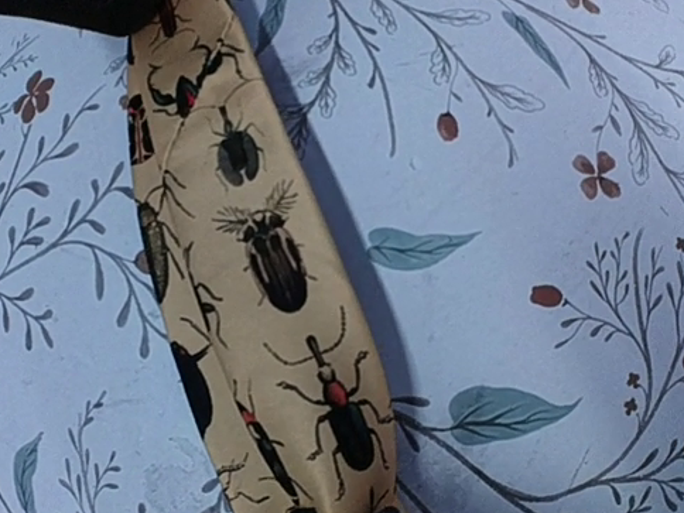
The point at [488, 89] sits 12.2cm from the camera.
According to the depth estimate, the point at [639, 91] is 11.8cm from the camera.
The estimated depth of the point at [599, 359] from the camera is 10.5cm.
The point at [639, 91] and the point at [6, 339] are 20.4cm apart.
